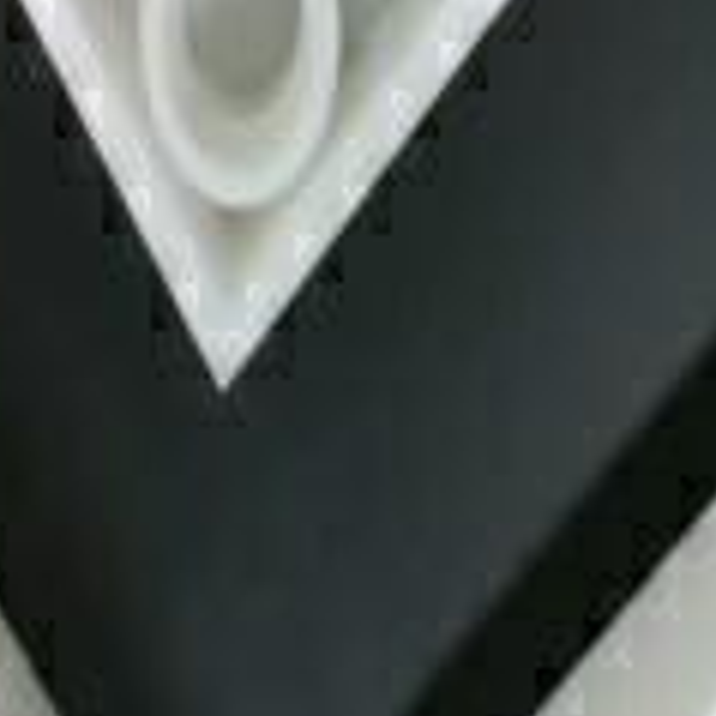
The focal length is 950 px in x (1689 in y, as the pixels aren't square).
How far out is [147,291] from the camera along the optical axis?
0.619 feet

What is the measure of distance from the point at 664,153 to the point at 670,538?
0.159ft

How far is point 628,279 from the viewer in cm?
19.9

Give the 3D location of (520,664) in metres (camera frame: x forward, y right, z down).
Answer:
(0.214, 0.035, 0.038)

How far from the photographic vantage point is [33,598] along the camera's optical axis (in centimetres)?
19.9

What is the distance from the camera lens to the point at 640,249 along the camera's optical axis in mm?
198

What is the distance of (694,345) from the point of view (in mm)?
203

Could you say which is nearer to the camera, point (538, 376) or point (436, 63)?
point (436, 63)

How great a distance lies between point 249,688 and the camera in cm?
20.9

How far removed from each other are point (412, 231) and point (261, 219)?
0.040 m

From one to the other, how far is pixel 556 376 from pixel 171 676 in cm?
8.9

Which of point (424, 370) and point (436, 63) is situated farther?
point (424, 370)

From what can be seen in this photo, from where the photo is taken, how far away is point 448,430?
201 mm

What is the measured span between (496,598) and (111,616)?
8.3cm

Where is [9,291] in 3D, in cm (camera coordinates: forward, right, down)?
(18.6, -6.9, -0.7)

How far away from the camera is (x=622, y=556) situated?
21.1cm

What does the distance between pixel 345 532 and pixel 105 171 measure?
66 mm

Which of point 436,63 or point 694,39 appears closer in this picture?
point 436,63

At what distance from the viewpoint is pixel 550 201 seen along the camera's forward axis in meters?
0.193

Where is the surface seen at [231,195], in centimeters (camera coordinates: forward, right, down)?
(15.6, -2.1, -1.5)
